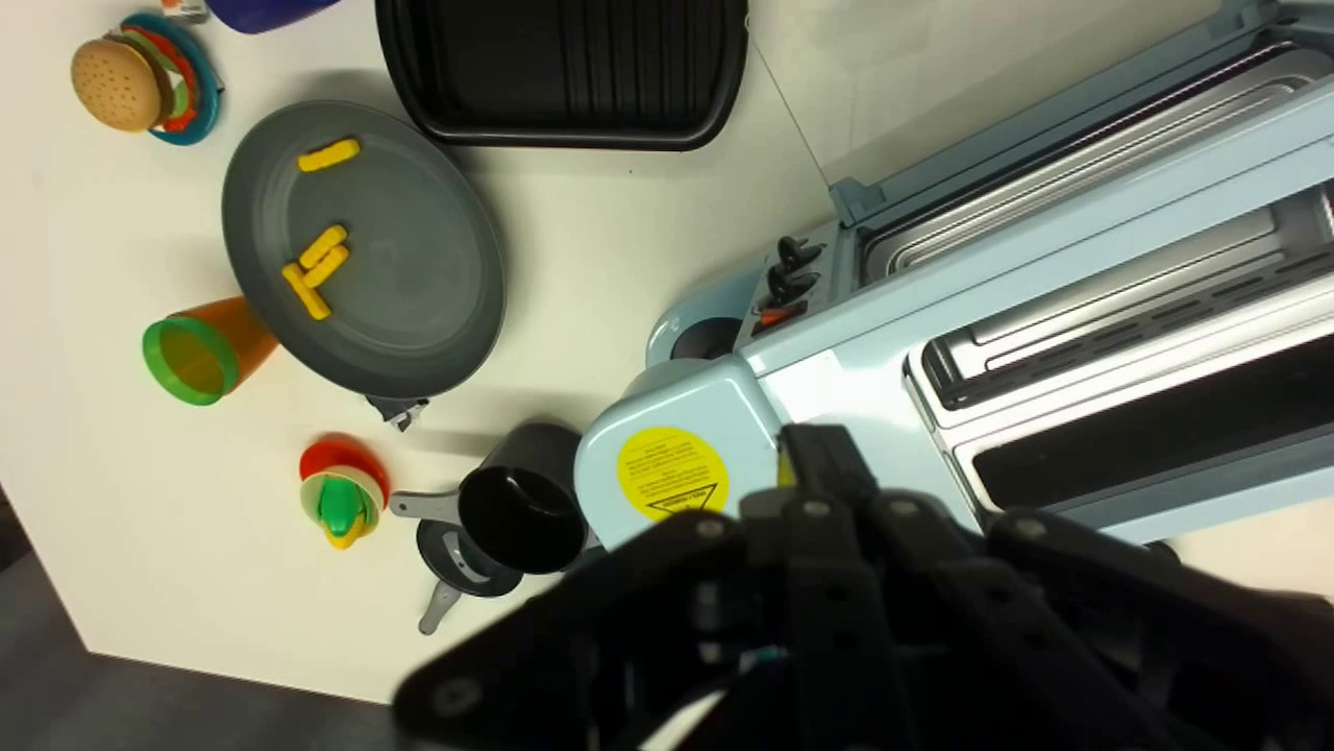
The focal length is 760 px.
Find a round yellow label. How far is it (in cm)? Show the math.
Position in the image: (669, 465)
Edge pixels: (618, 480), (722, 463)
Size in the image = √((722 − 618)² + (480 − 463)²) = 105 px
Real size ≈ 6.2 cm
Distance from the camera = focal length × real size / size in the image = 760 × 6.2 / 105 = 44.9 cm
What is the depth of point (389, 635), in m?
0.883
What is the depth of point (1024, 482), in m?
0.411
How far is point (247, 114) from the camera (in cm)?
62.3
